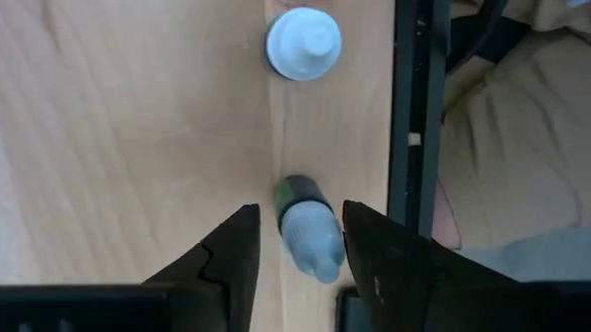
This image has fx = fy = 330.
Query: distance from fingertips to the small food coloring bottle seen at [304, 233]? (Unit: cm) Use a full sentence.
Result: Distance from the claw tips to the small food coloring bottle seen at [304, 233] is estimated at 1.4 cm.
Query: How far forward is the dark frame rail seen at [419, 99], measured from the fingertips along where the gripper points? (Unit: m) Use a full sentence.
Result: The gripper's remaining advance to be level with the dark frame rail seen at [419, 99] is 0.021 m.
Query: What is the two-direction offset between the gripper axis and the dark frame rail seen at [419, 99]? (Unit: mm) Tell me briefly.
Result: Shift 44 mm right and 33 mm up.
